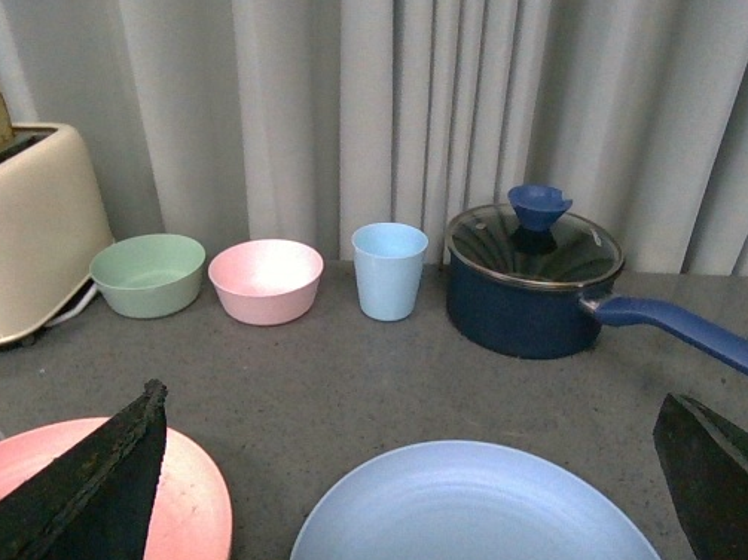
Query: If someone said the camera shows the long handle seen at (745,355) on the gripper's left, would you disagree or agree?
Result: disagree
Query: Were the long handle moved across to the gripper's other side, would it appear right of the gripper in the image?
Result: no
